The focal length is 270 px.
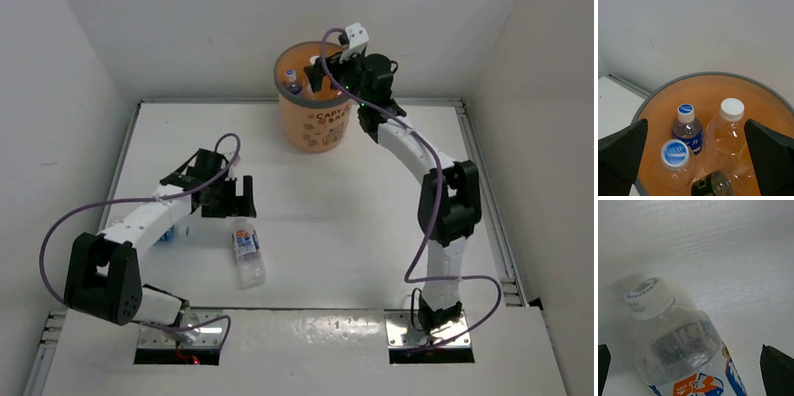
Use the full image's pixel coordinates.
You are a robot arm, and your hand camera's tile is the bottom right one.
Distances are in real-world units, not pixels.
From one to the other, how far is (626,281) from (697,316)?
63 mm

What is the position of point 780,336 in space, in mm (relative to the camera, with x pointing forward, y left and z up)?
(278, -89, -40)

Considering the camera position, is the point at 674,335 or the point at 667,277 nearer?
the point at 674,335

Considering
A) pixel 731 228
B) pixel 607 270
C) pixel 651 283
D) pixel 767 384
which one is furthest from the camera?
pixel 731 228

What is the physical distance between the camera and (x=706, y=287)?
233 millimetres

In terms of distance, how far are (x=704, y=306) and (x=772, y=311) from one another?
7.4cm

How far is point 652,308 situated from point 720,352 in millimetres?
60

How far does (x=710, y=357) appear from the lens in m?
0.184

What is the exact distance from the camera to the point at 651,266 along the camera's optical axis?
0.212 meters

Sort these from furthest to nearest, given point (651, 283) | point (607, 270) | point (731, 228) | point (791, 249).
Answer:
1. point (791, 249)
2. point (731, 228)
3. point (607, 270)
4. point (651, 283)

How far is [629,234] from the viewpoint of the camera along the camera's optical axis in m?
0.200

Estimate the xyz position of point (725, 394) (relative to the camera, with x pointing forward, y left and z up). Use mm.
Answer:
(197, -22, -74)

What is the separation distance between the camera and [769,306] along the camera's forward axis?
261 millimetres

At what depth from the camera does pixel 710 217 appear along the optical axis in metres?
0.214

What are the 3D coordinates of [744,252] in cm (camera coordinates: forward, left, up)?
(23.3, -4.2, 3.9)

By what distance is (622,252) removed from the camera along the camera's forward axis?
0.202 m

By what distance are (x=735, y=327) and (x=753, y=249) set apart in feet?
0.247

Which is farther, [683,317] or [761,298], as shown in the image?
[761,298]

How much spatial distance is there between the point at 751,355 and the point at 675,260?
0.428 feet

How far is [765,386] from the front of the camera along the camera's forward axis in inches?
5.38

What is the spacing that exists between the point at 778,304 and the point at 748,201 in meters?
0.102

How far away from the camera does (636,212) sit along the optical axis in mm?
197

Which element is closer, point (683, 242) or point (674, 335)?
point (674, 335)
